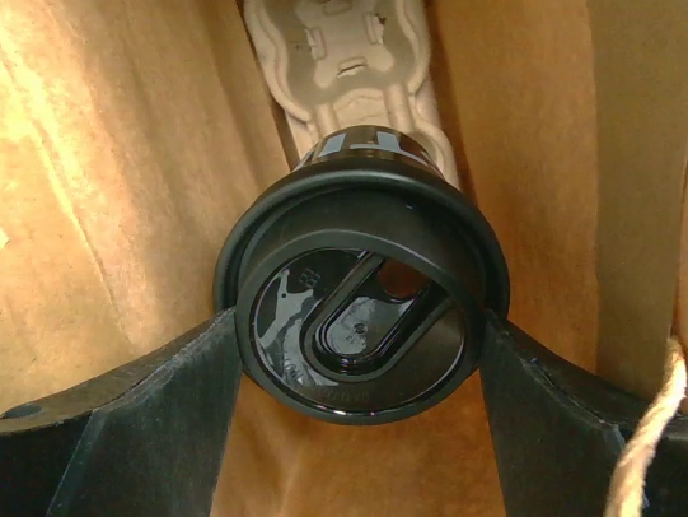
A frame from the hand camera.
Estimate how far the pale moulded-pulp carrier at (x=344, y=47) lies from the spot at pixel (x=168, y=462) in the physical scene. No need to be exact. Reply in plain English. It's about 9 inches.
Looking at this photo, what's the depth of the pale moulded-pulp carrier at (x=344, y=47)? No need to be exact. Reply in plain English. Its depth is about 10 inches.
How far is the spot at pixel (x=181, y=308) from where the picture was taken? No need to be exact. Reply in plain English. Somewhere near 7 inches.
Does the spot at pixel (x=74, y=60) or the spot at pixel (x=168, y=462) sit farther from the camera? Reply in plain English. The spot at pixel (x=74, y=60).
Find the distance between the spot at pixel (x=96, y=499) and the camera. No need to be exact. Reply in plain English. It's about 3 inches away.
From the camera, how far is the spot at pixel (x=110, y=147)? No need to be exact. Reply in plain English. 6 inches from the camera.
